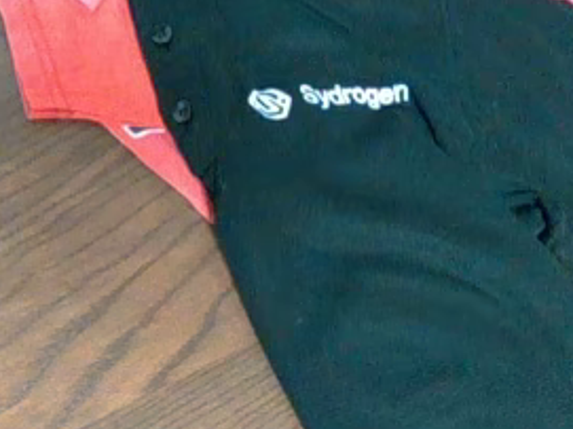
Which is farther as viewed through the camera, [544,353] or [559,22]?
[559,22]

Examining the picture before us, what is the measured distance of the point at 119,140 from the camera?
345 millimetres

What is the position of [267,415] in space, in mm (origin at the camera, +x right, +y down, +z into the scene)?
(-10, 95, 322)

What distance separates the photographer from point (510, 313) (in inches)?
14.26

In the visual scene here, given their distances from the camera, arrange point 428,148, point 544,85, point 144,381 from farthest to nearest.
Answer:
point 544,85
point 428,148
point 144,381

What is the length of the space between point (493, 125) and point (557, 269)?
8.3 centimetres

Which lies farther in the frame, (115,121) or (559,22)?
(559,22)

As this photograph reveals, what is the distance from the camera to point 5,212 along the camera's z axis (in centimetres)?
31.4

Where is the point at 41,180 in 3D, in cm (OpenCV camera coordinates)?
(-12.1, -1.7, 32.6)

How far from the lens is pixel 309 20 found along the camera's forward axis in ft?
1.26

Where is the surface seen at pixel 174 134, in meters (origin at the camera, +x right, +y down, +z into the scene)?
(-0.058, -0.041, 0.348)

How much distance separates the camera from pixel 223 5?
0.37m

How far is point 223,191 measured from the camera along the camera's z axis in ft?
1.11

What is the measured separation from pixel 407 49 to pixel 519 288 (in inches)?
5.50

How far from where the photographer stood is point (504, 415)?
0.34 meters

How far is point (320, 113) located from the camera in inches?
14.36

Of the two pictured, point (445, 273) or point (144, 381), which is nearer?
point (144, 381)

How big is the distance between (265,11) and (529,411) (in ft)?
0.79

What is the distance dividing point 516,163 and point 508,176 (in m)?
0.01

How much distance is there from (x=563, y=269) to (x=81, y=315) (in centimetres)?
24.7

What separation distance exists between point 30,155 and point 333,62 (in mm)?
165

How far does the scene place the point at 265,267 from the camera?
33.4 centimetres

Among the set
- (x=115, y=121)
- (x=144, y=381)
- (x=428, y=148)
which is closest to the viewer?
(x=144, y=381)
